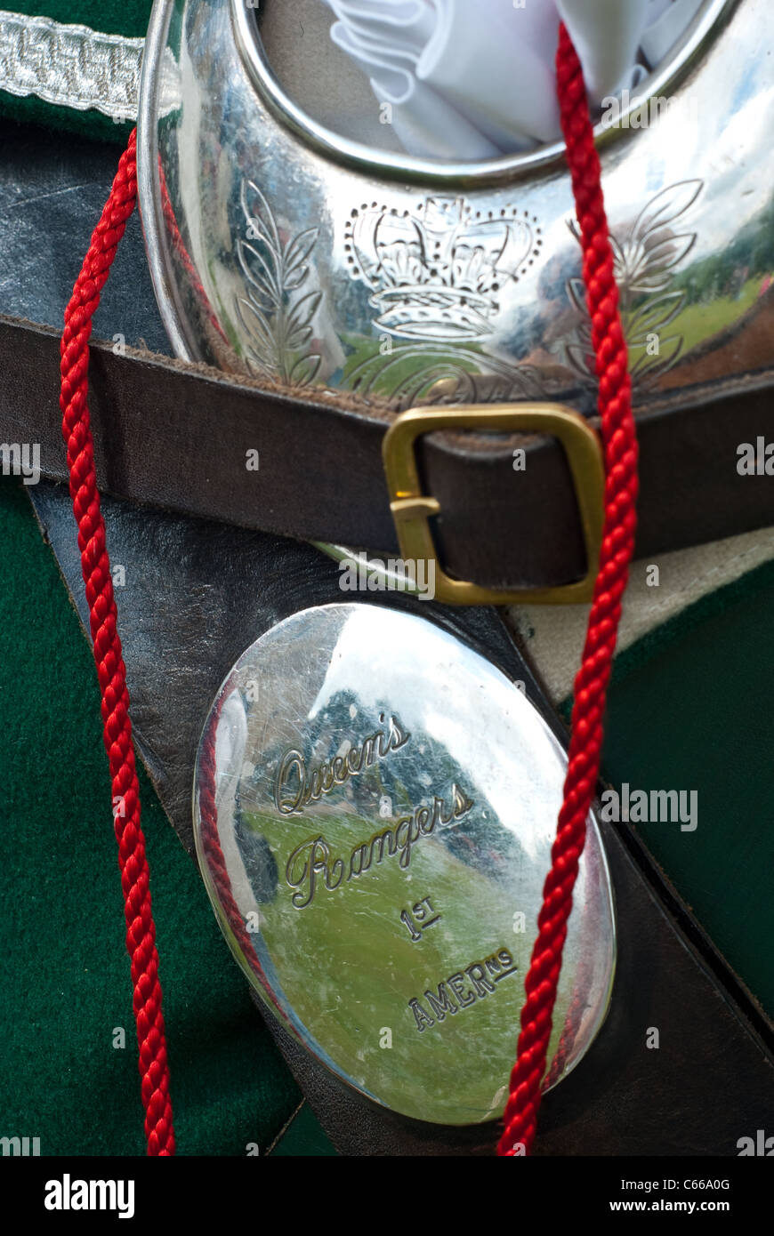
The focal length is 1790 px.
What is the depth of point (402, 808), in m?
0.31
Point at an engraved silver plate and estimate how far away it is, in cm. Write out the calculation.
Position in the image: (395, 856)
Edges: (302, 612), (495, 1112)
Apparent size = sqrt((495 - 302)^2 + (1112 - 612)^2) = 536 px
Actual size ≈ 9.3 cm
Distance from the camera = focal length * actual size / apparent size = 1790 * 9.3 / 536 = 31.1 cm
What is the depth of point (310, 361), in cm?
29.6
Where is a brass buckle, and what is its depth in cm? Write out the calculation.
Position in the image: (424, 504)
Edges: (384, 472), (602, 512)
Apparent size = sqrt((602 - 384)^2 + (512 - 472)^2) = 222 px
Actual size ≈ 3.4 cm
Distance from the camera = focal length * actual size / apparent size = 1790 * 3.4 / 222 = 27.4 cm
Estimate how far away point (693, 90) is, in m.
0.27
